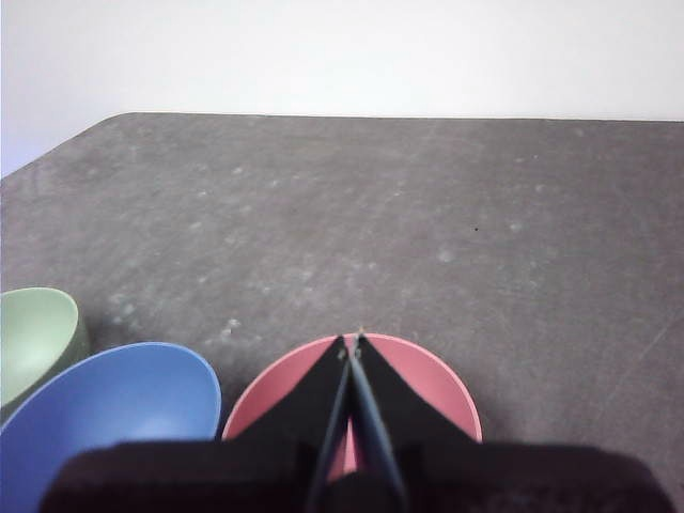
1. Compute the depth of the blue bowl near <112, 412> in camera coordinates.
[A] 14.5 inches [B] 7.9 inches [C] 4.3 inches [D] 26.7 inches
[A]
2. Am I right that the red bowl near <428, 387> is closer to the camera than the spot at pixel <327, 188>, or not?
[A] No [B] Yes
[B]
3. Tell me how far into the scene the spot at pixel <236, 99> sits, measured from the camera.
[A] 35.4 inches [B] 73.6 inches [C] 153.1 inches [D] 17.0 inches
[A]
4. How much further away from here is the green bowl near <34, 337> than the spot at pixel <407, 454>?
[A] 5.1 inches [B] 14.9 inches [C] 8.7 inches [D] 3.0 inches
[B]
